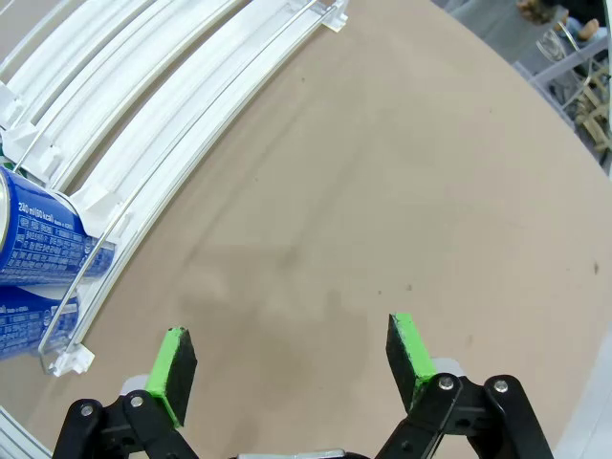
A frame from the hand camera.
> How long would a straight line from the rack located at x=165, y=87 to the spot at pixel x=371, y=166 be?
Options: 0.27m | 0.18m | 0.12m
0.18m
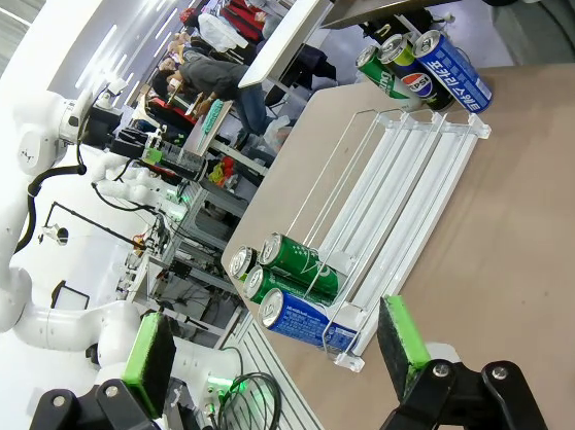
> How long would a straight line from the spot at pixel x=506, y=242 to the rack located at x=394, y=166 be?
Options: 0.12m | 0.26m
0.26m
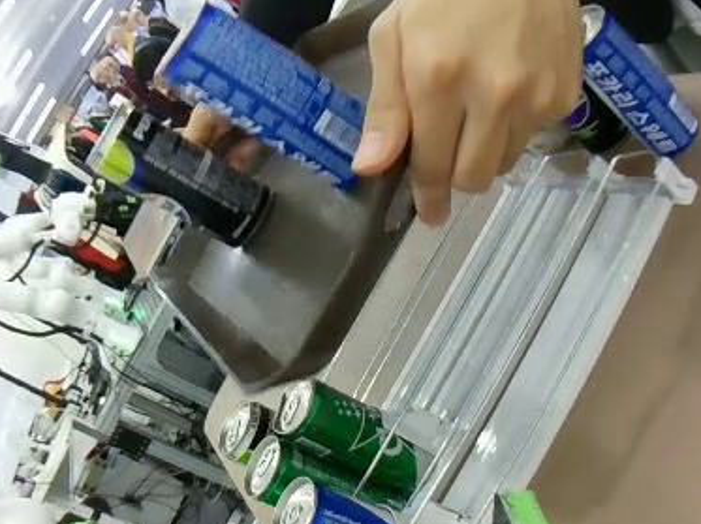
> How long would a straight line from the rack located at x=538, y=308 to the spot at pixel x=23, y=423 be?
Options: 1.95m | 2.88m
2.88m
